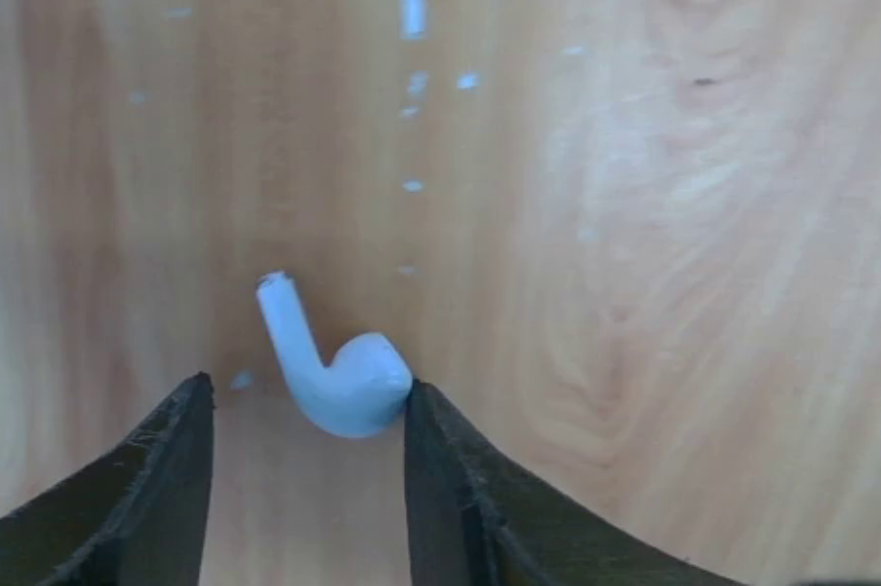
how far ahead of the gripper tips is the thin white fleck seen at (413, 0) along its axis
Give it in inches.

1.2 inches.

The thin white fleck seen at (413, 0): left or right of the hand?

Right.

